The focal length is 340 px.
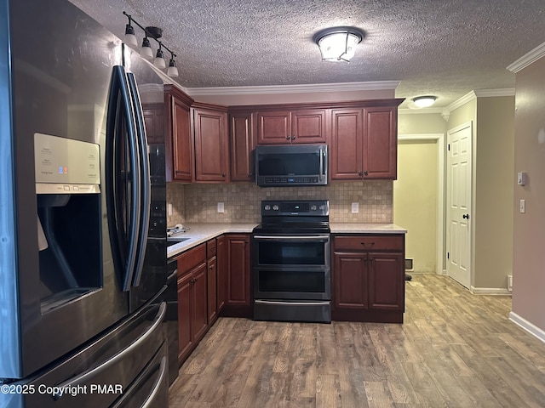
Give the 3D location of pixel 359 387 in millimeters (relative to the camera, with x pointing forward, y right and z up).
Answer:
(2148, 552, -1161)

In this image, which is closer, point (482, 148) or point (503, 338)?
point (503, 338)

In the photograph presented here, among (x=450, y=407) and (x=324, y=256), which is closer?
(x=450, y=407)

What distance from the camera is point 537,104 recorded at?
2.83 metres

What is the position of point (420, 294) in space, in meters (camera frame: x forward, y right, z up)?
(4.03, 1.75, -1.08)

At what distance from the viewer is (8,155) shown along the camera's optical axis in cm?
77

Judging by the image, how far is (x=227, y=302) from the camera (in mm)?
3354

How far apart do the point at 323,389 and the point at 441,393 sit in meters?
0.71

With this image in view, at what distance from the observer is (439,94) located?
4.09 metres

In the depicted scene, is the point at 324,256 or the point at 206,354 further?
the point at 324,256

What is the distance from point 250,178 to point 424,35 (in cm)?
203

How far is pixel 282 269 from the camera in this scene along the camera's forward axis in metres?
3.24

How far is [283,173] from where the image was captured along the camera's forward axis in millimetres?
3520

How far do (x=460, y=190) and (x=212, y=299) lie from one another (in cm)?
346

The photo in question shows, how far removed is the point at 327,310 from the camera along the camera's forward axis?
3189mm

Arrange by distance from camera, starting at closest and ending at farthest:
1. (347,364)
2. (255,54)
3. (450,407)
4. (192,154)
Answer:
(450,407) → (347,364) → (255,54) → (192,154)

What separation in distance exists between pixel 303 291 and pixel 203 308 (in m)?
0.97

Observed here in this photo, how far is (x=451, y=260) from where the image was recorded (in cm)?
474

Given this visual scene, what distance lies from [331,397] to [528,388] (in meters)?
1.23

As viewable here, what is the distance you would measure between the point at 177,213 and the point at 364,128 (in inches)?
86.2

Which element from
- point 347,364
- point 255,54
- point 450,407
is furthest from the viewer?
point 255,54

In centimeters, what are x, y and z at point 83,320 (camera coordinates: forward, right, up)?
(98, -54, -33)

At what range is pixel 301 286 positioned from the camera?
10.6ft
